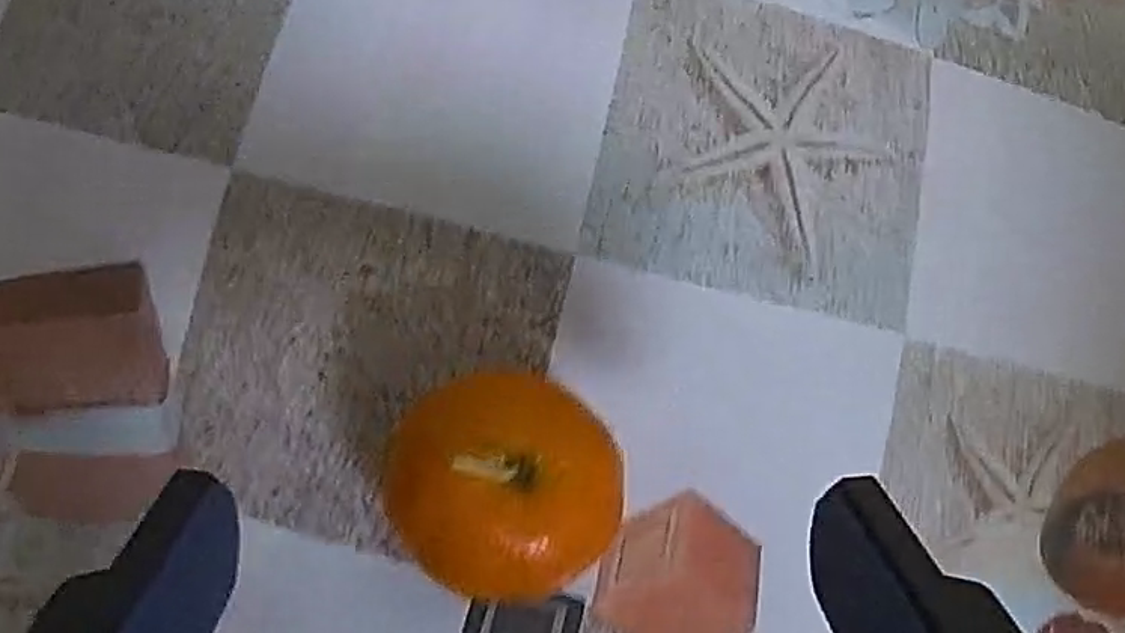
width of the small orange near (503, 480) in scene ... 3.5 cm
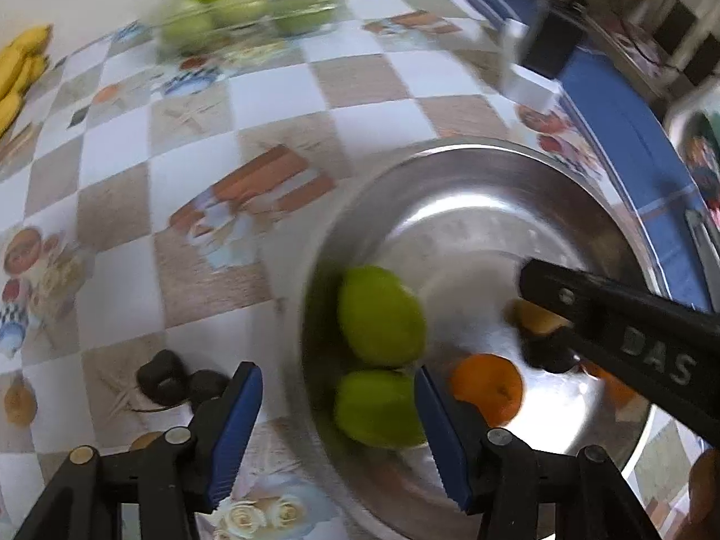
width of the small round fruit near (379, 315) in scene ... 3.8 cm
